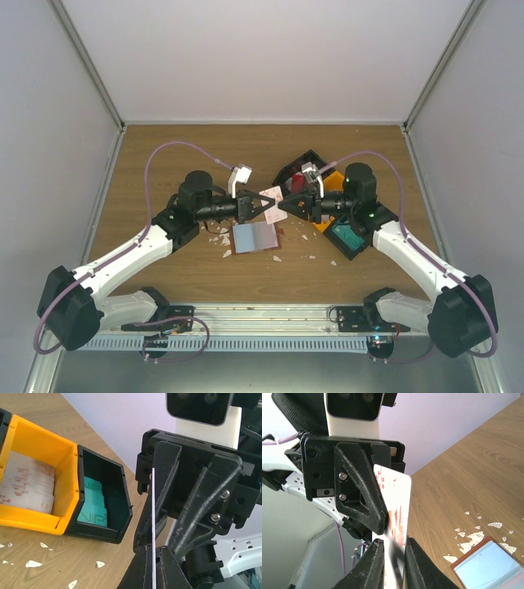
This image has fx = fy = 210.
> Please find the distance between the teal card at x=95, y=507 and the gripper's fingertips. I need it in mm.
381
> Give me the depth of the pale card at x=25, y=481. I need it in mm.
373
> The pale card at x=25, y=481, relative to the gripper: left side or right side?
left
